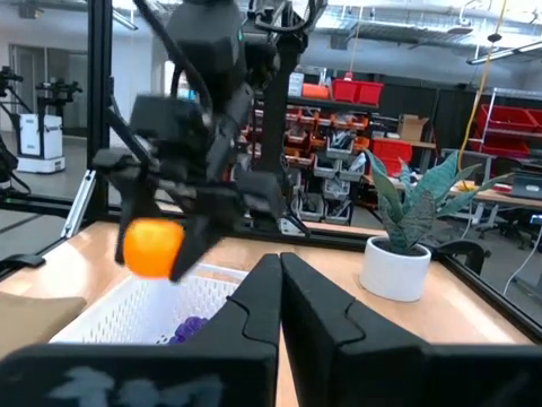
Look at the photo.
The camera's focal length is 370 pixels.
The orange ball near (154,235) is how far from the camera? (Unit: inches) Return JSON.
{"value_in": 11.4}
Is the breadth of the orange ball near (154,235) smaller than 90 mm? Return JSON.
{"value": true}
